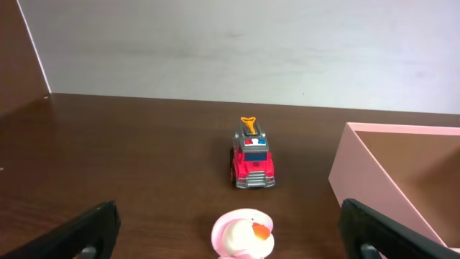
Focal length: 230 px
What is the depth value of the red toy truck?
Roughly 334 mm
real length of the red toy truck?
Roughly 109 mm
